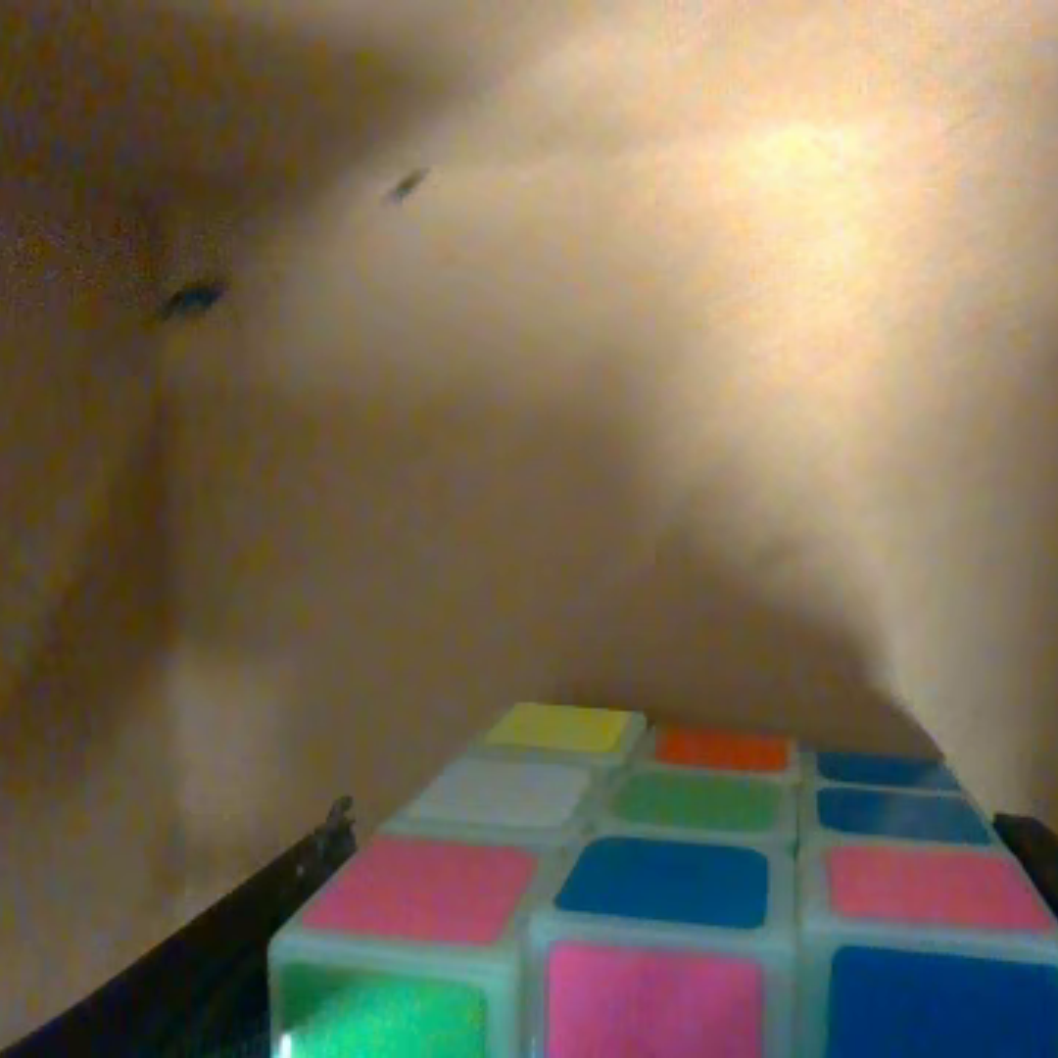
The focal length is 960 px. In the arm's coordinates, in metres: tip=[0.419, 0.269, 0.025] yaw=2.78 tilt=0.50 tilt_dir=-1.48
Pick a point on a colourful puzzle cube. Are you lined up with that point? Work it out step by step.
Colourful puzzle cube: at (398, 953)
Spot straight below the gripper: (644, 875)
Offset right in the image ≈ -0.011 m
Offset up in the image ≈ 0.003 m
Image right, in the arm's axes = (cos(yaw), sin(yaw)) = (cos(2.78), sin(2.78)) = (-0.935, 0.354)
Image up, in the arm's axes = (-sin(yaw), cos(yaw)) = (-0.354, -0.935)
Move = offset right × image right + offset up × image up = -0.011 × (-0.935, 0.354) + 0.003 × (-0.354, -0.935) = (0.009, -0.007) m
New position = tip + move = (0.419, 0.269) + (0.009, -0.007) = (0.428, 0.262) m
Length of the move = √(0.009² + (-0.007)²) = 0.011 m
Lined up (within 0.02 m)? 0.011 < 0.02, so yes
